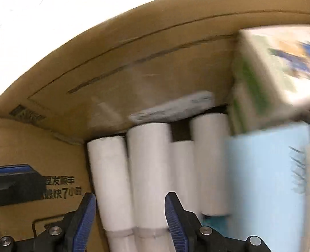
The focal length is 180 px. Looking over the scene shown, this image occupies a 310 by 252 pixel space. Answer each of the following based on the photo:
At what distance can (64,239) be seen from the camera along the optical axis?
61 millimetres

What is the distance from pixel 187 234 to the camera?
0.07 m

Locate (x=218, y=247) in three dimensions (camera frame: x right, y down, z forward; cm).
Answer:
(3.0, 5.0, 5.9)

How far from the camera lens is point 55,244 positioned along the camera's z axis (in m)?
0.06

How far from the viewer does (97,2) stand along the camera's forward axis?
0.37 m

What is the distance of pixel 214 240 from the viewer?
64 mm

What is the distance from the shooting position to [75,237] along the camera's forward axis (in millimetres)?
64

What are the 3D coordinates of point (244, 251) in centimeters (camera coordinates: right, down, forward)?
(4.5, 5.4, 5.9)

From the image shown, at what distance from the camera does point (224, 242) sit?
0.211ft

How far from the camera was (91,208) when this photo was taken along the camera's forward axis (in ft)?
0.31

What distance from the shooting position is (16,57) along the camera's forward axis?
37.8 cm

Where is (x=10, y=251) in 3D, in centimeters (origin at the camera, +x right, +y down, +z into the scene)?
(-6.2, 5.4, 4.2)
